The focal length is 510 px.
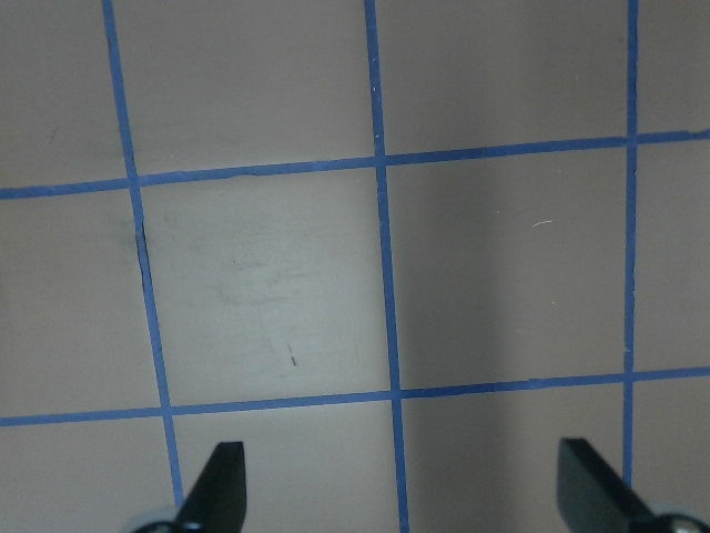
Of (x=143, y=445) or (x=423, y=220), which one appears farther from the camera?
(x=143, y=445)

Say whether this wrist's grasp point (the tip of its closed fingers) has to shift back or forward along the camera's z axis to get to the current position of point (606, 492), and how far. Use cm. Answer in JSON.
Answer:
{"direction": "back", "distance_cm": 4.4}

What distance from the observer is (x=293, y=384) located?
530 millimetres

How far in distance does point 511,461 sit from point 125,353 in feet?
1.370

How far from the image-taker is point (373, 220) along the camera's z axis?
1.646 ft

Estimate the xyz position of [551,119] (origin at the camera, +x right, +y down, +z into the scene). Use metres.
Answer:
(0.181, -0.138, 0.485)

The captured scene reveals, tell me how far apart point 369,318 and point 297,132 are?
19.5 centimetres

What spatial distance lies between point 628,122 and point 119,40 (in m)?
0.483

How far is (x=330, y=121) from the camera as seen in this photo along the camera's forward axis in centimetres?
48.6

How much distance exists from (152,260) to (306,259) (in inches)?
6.02

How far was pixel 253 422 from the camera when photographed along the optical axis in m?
0.537

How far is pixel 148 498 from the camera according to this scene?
1.811ft

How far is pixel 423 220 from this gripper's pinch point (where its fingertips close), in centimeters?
36.0

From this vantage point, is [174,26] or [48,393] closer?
[174,26]

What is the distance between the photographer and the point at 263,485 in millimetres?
549

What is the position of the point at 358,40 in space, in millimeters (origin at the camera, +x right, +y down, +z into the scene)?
(-1, -208, 474)

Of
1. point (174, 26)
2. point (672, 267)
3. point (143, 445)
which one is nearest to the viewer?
point (174, 26)

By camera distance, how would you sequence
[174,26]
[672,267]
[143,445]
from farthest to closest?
[143,445], [672,267], [174,26]

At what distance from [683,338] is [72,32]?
0.664m

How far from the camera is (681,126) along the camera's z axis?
0.486 meters

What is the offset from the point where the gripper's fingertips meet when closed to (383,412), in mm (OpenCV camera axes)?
(12, 94, 374)

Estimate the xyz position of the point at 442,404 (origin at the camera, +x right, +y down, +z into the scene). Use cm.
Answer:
(8.5, 14.4, 53.3)

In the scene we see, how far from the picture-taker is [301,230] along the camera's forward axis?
1.652 feet

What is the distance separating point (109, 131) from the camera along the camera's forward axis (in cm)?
48.8

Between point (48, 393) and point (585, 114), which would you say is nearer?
point (585, 114)

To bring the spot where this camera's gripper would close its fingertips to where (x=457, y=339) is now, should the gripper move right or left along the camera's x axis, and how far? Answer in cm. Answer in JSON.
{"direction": "right", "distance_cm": 8.7}

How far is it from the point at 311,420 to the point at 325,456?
0.044 meters
